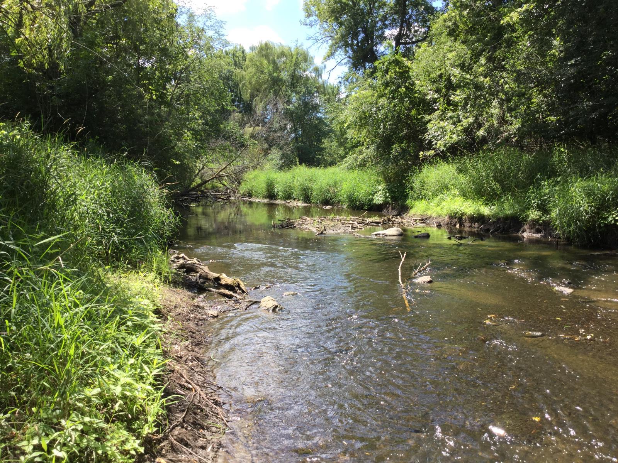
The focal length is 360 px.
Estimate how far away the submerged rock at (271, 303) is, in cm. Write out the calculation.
Endpoints: (260, 300), (283, 308)
Actual size: about 38.5 cm
Size in pixels = sqrt((283 - 260)^2 + (308 - 300)^2) = 24 px
Depth = focal length * actual size / size in pixels = 360 * 38.5 / 24 = 577.5 cm
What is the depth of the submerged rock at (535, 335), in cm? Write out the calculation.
Endpoints: (524, 334), (543, 334)
Actual size: about 24.3 cm
Size in pixels = 543 - 524 = 19 px
Depth = focal length * actual size / size in pixels = 360 * 24.3 / 19 = 460.4 cm
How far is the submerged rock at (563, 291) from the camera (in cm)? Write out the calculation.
Endpoints: (554, 287), (572, 292)
Actual size: about 33.5 cm
Size in pixels = sqrt((572 - 554)^2 + (292 - 287)^2) = 19 px
Depth = focal length * actual size / size in pixels = 360 * 33.5 / 19 = 634.7 cm
